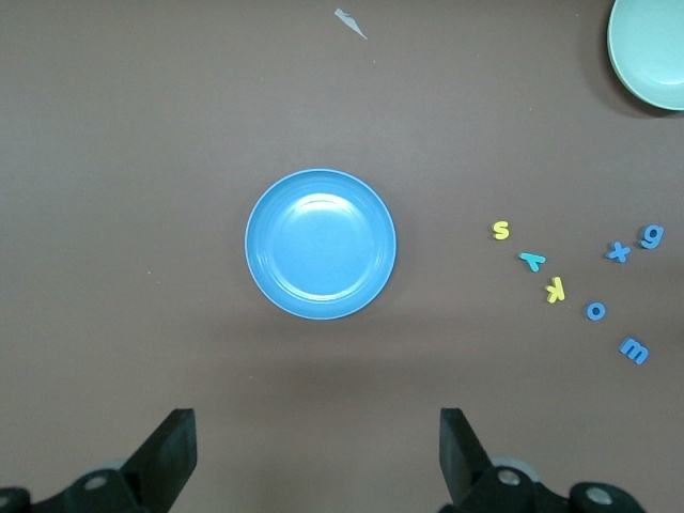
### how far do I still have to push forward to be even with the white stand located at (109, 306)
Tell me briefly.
I don't see any white stand in this image.

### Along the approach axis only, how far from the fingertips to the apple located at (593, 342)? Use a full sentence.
This image doesn't seem to have an apple in it.

### Find a blue plate and give the pixel.
(322, 244)

